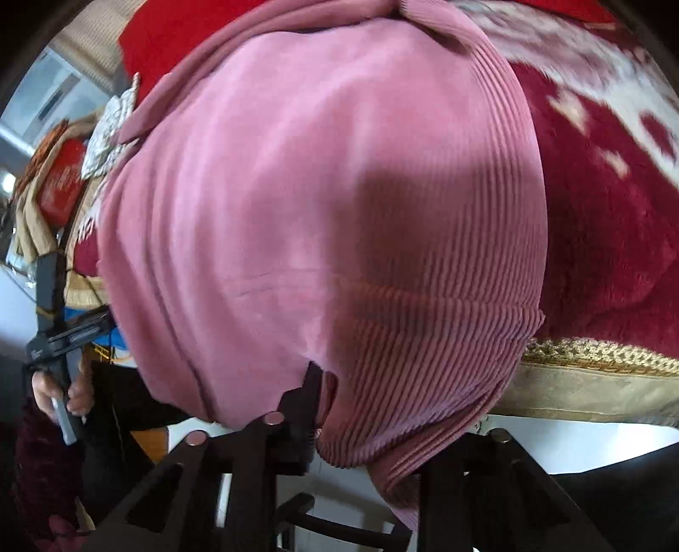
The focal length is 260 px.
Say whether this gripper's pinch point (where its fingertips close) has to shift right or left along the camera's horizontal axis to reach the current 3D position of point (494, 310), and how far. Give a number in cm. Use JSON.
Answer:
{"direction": "right", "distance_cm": 3.5}

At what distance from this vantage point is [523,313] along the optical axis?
56 millimetres

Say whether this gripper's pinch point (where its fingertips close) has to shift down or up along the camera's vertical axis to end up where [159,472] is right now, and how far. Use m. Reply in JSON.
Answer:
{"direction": "down", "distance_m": 0.017}

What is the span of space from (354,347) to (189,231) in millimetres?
80

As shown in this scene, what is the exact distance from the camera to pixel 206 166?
0.263 feet

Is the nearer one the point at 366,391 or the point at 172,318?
the point at 366,391

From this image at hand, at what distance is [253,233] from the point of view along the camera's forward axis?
0.078m

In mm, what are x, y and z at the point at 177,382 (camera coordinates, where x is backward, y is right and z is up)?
(-119, -93, -46)

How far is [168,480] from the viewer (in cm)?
5.2

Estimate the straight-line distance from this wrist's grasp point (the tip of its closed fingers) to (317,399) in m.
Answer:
0.044

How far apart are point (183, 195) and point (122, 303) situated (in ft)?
0.238

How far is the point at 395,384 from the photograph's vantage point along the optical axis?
0.065 meters

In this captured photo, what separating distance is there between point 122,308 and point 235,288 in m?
0.084

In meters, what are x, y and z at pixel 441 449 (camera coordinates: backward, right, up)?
(-0.063, 0.029, -0.044)

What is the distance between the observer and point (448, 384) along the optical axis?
6.2 centimetres

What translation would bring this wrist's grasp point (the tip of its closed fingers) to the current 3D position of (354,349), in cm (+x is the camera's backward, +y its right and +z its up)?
(6.1, 0.2, 2.3)

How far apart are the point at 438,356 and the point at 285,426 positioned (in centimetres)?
5.3

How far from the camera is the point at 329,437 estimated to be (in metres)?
0.075

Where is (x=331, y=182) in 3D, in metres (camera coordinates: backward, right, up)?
(-0.064, -0.003, 0.031)

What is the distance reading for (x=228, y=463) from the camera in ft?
0.214

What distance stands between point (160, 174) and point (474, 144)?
0.418 ft

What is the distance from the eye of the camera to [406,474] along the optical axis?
0.209 feet

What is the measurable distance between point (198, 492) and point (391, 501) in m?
0.061

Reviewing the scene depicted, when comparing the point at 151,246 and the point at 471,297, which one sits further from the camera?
the point at 151,246
